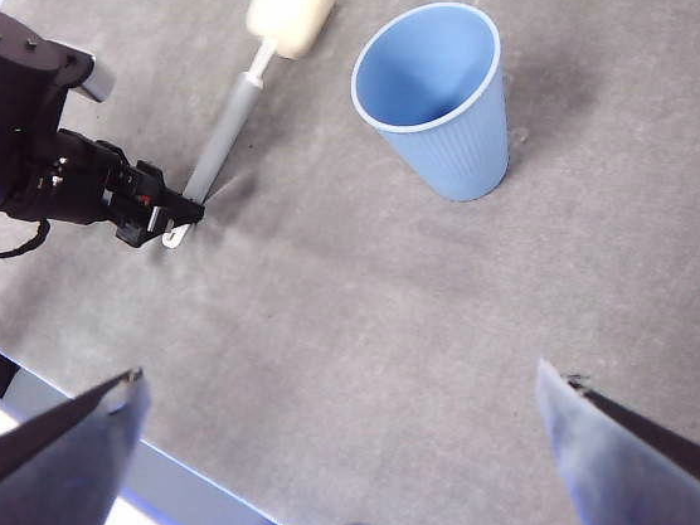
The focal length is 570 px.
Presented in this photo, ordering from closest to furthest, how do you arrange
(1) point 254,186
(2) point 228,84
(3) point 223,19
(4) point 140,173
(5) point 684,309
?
1. (5) point 684,309
2. (4) point 140,173
3. (1) point 254,186
4. (2) point 228,84
5. (3) point 223,19

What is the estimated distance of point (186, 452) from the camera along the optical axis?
0.403 meters

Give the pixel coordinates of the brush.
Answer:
(224, 130)

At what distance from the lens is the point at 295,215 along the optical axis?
44.2 centimetres

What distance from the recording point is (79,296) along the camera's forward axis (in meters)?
0.506

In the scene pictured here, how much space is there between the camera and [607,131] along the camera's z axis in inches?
14.37

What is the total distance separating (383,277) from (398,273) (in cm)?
1.1

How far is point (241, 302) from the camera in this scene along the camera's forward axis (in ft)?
1.420

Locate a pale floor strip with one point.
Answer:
(174,497)

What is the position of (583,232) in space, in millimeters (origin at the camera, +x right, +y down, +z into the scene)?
(142, -18, 348)

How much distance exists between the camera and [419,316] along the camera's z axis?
370 mm

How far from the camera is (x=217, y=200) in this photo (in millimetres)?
481

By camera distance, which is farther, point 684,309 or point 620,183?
point 620,183

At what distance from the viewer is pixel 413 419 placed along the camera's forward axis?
347mm

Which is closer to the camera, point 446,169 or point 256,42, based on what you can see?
point 446,169

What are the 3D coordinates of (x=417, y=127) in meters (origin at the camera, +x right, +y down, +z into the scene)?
(0.035, -0.070, 0.296)

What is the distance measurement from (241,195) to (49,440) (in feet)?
1.289

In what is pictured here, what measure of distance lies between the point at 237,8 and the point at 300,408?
39.9 centimetres

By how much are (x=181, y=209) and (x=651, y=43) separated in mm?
351
